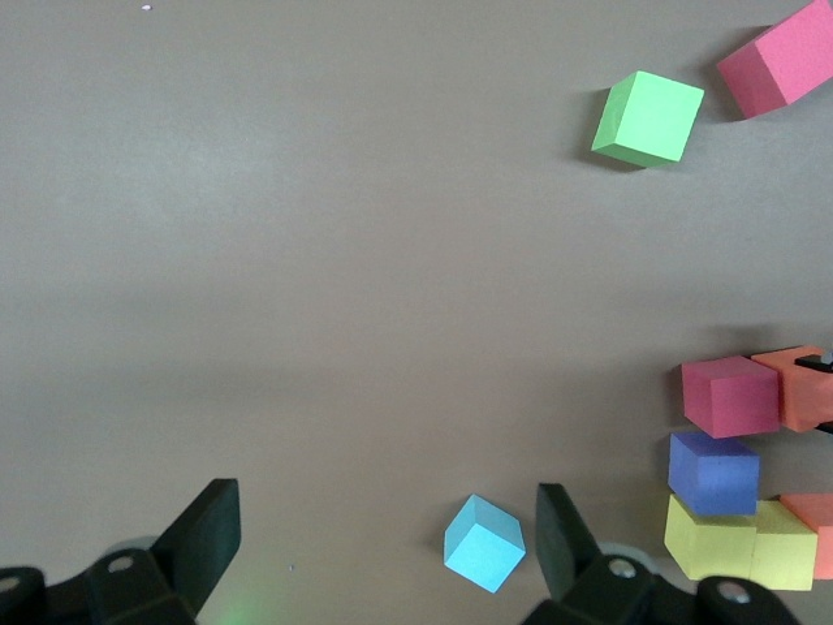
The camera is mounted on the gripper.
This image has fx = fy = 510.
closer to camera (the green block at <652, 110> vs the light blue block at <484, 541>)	The green block
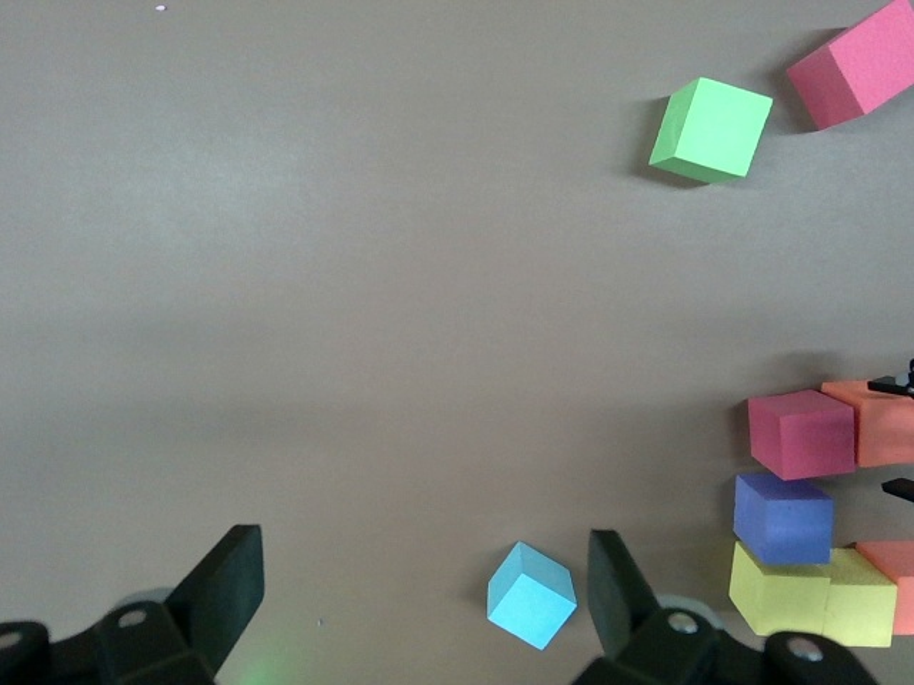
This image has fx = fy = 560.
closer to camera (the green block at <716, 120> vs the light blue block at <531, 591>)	The green block
